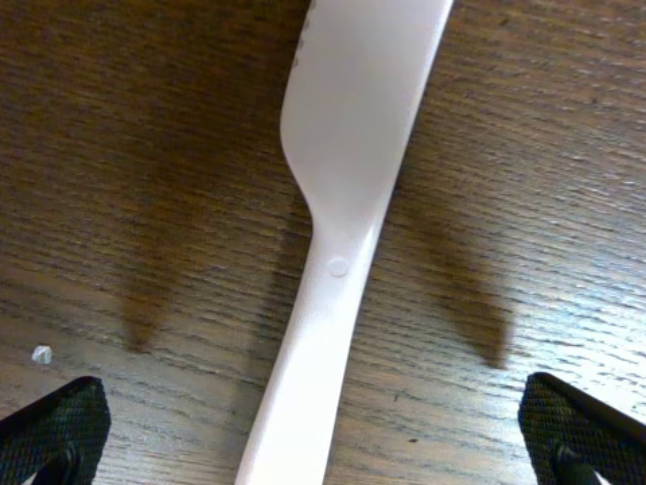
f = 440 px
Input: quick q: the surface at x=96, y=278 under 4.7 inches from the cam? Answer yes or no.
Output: yes
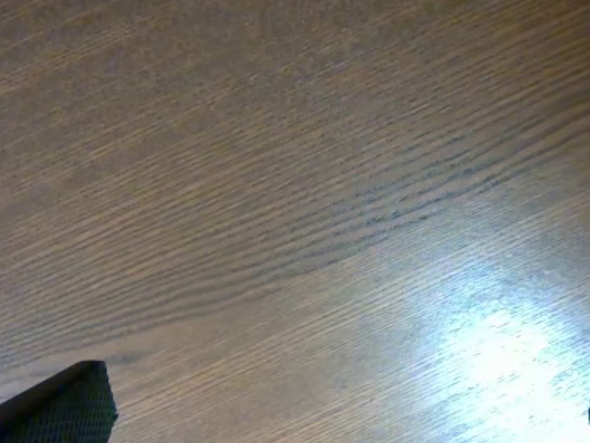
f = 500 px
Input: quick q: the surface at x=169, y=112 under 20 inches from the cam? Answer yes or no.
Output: yes
